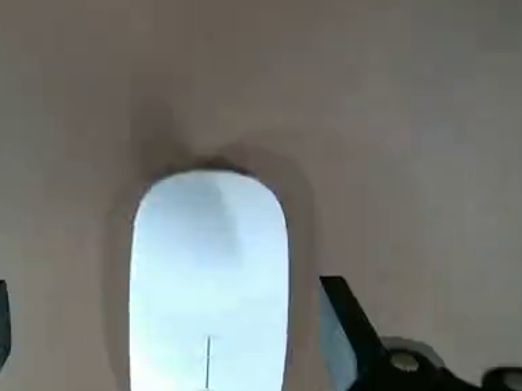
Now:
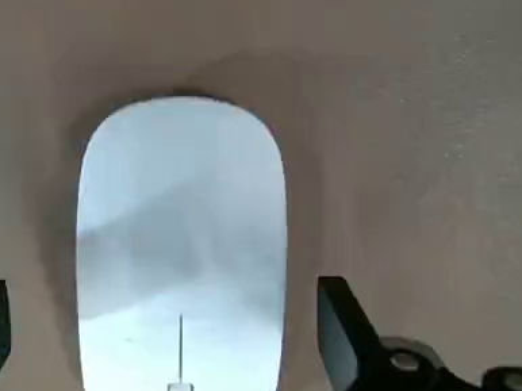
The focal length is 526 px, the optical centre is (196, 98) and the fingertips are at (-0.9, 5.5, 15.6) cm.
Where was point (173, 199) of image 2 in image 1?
[202, 251]
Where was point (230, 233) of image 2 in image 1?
[246, 276]
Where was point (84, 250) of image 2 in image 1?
[134, 291]
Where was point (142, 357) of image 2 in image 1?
[176, 371]
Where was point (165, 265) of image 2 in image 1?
[194, 302]
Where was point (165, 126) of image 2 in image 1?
[197, 194]
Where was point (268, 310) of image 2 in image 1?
[275, 333]
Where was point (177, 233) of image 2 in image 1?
[205, 277]
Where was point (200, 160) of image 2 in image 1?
[224, 221]
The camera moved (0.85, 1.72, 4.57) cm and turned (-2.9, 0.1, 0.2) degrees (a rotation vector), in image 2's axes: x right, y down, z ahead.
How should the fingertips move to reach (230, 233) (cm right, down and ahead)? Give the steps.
Same point in image 1: (246, 276)
Lens distortion: small
Corrected for the turn = (246, 276) rotated by (2.9, -0.1, -0.2) degrees = (245, 247)
Parallax in x = 245 - 230 = 15 px
Pixels from centre = 245 - 196 = 49 px
Depth = (focal length * move right - pixels from centre * move ahead) / parallax = (526 * 0.85 - 49 * 4.57) / 15 = (447.1 - 223.93) / 15 = 223.17 / 15 = 14.9 cm
Right of the camera = (x - centre x) * depth / focal length = (230 - 196) * 14.9 / 526 = 1.0 cm
Down from the camera = (y - centre y) * depth / focal length = (233 - 98) * 14.9 / 526 = 3.8 cm
Offset = (right, down, depth) - fingertips = (1.0, 3.8, 14.9) - (-0.9, 5.5, 15.6) = (1.9, -1.7, -0.7) cm
Is that point where the fingertips would close? maybe
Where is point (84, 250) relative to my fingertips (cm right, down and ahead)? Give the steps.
Same point in image 1: (134, 291)
Lens distortion: small
Corrected for the turn = (134, 291) rotated by (2.9, -0.1, -0.2) degrees = (135, 262)
Parallax in x = 135 - 84 = 51 px
Pixels from centre = 135 - 196 = -61 px
Depth = (focal length * move right - pixels from centre * move ahead) / parallax = (526 * 0.85 - (-61) * 4.57) / 51 = (447.1 - (-278.77)) / 51 = 725.87 / 51 = 14.2 cm
Right of the camera = (x - centre x) * depth / focal length = (84 - 196) * 14.2 / 526 = -3.0 cm
Down from the camera = (y - centre y) * depth / focal length = (250 - 98) * 14.2 / 526 = 4.1 cm
Offset = (right, down, depth) - fingertips = (-3.0, 4.1, 14.2) - (-0.9, 5.5, 15.6) = (-2.1, -1.4, -1.4) cm
Is that point where the fingertips would close? maybe
